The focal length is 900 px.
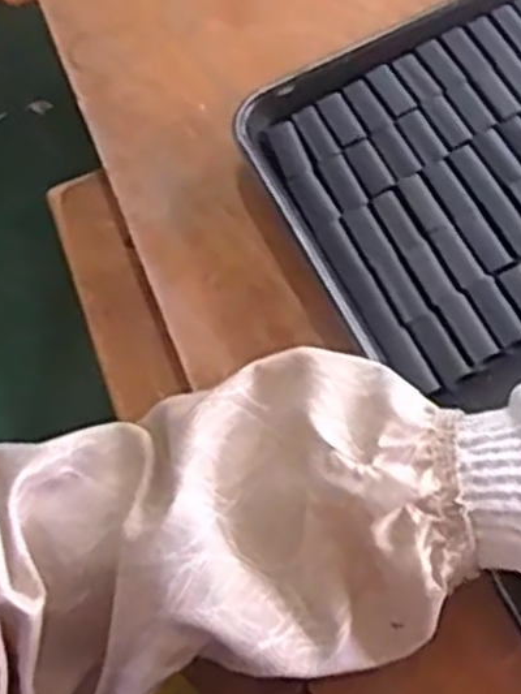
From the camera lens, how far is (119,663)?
13.41 inches

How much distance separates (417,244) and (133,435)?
15.1 cm

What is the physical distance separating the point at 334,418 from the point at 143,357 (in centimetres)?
14.8

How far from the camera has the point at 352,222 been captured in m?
0.42

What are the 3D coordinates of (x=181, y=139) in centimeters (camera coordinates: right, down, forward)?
(-4.2, -11.0, 47.2)

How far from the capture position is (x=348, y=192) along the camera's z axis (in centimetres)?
42.8

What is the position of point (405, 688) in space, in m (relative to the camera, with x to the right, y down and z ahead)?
(0.058, 0.129, 0.371)

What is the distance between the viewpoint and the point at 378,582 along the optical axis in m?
0.32

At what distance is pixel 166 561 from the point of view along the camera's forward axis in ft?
1.07

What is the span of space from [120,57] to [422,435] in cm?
30.1

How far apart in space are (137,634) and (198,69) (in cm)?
30.1

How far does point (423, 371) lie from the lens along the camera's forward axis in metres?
0.39

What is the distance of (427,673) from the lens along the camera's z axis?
36.9cm

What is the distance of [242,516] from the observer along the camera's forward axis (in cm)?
34.3

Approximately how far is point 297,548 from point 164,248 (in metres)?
0.17

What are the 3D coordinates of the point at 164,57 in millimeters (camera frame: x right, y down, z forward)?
(-55, -165, 505)

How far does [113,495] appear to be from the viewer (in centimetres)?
37.0

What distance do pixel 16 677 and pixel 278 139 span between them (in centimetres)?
25.2
